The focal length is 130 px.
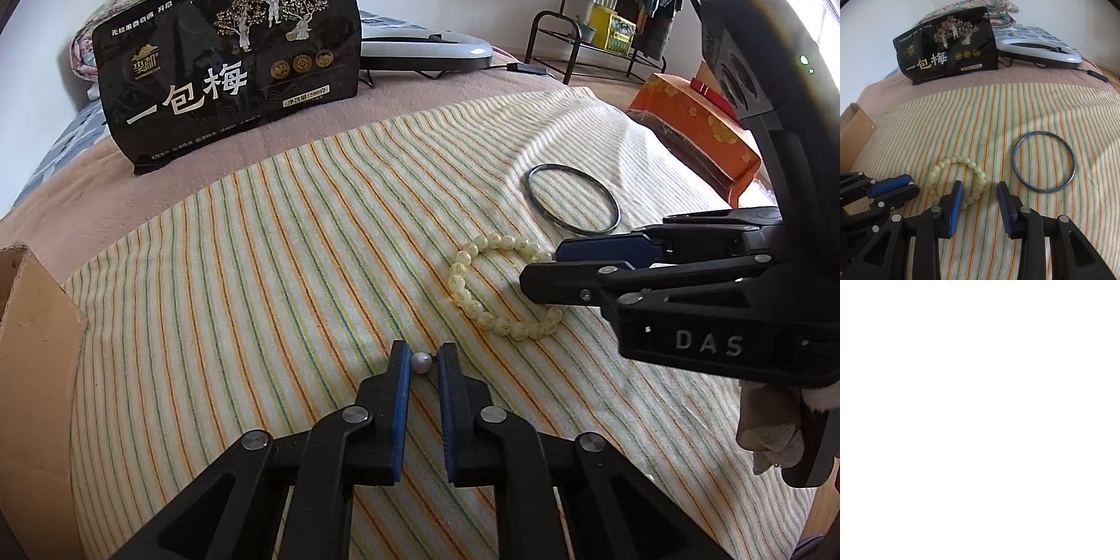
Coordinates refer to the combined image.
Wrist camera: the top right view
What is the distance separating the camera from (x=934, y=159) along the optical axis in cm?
14.9

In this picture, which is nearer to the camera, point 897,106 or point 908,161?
point 908,161

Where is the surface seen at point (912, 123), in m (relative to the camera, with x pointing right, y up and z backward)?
(-0.113, 0.030, -0.200)

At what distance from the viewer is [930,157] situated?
15.2 cm

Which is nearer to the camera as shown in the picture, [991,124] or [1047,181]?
[1047,181]

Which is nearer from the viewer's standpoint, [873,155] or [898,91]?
[873,155]

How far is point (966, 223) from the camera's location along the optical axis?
0.337 ft

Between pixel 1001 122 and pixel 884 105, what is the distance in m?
0.316

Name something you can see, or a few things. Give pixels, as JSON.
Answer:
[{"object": "blue bangle", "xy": [1043, 161]}, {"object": "bead bracelet", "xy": [955, 179]}]

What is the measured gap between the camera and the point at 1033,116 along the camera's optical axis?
15.7cm

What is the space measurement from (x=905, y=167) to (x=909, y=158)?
0.014 m

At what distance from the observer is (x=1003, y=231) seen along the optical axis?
0.306 feet

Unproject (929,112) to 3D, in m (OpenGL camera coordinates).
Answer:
(-0.083, 0.047, -0.205)

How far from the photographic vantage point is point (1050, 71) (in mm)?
231

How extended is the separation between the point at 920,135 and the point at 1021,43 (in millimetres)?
443

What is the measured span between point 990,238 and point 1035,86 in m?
0.218

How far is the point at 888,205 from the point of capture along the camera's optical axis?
96mm

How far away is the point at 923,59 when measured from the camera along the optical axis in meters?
0.247
